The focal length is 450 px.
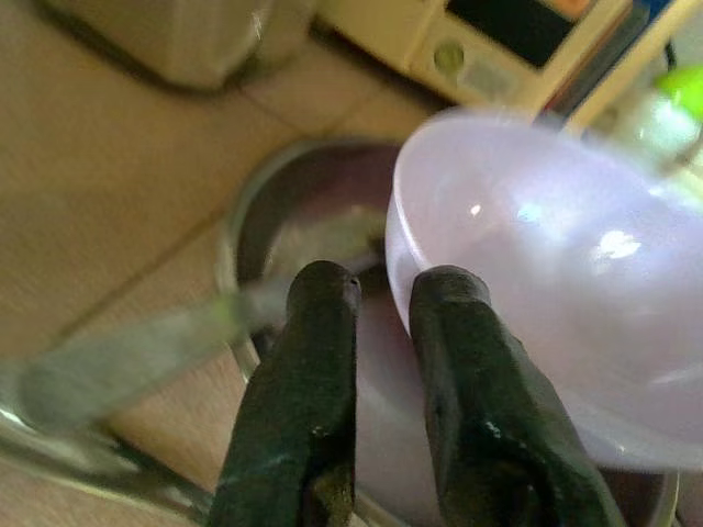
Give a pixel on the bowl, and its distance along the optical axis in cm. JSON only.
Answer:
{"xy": [549, 264], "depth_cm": 19.8}

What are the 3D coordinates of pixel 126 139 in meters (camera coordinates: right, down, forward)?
(-0.097, -0.053, 0.187)

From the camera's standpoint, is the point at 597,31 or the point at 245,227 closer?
the point at 245,227

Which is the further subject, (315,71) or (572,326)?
(315,71)

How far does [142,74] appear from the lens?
0.698 ft

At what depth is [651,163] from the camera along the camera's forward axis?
0.333 metres

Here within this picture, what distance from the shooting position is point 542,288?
0.193m

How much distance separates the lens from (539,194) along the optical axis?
200 millimetres

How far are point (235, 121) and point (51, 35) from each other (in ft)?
0.304

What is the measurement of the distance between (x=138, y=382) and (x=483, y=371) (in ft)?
0.345

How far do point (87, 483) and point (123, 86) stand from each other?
175mm

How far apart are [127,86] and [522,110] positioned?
232 millimetres

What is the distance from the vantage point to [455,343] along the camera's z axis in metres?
0.069

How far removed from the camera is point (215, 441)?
0.413ft

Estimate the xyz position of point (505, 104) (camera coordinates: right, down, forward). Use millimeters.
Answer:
(100, -105, 289)

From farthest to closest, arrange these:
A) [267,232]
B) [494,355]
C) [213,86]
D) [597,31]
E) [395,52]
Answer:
[395,52]
[597,31]
[213,86]
[267,232]
[494,355]

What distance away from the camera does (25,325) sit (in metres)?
0.126

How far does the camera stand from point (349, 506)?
0.205 feet
